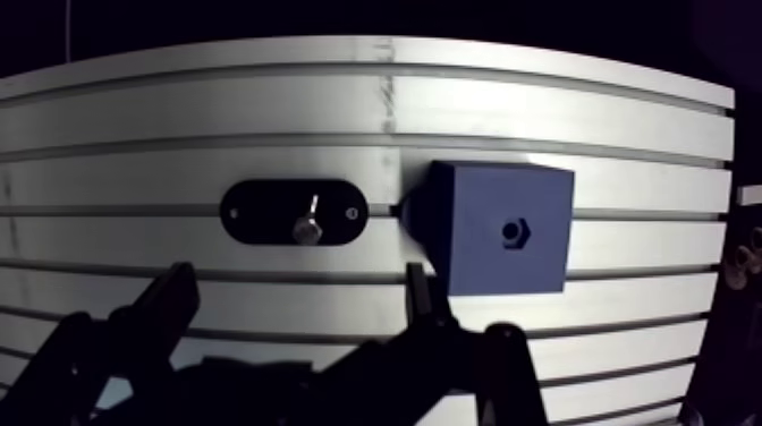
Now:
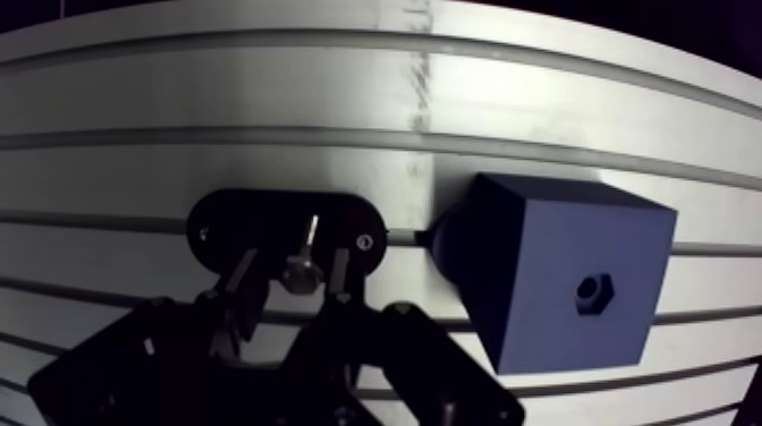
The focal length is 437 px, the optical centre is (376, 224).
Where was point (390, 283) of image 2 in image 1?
[374, 247]
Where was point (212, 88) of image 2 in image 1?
[236, 106]
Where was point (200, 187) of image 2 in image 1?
[228, 180]
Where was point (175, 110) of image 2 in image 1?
[208, 123]
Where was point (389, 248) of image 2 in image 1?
[370, 218]
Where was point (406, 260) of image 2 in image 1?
[384, 227]
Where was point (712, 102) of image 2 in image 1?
[628, 95]
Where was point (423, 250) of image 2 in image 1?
[396, 219]
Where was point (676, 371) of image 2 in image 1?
[624, 323]
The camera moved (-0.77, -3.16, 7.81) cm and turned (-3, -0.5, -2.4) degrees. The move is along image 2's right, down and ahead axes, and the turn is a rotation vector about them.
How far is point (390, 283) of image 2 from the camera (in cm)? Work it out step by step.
In image 1: (374, 247)
Lens distortion: small
With the camera's turn undone = (374, 247) rotated by (3, 0.5, 2.4) degrees = (377, 224)
Shift in y = 224 − 283 = -59 px
Pixels from centre = 224 − 224 = 0 px
Depth = (focal length × move down − pixels from centre × move ahead) ÷ shift = (437 × (-3.16) − 0 × 7.81) ÷ (-59) = (-1380.92 − 0) ÷ (-59) = -1380.92 ÷ (-59) = 23.4 cm
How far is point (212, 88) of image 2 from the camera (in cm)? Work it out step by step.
In image 1: (236, 106)
Lens distortion: too large to triangulate
Depth ≈ 20.3 cm
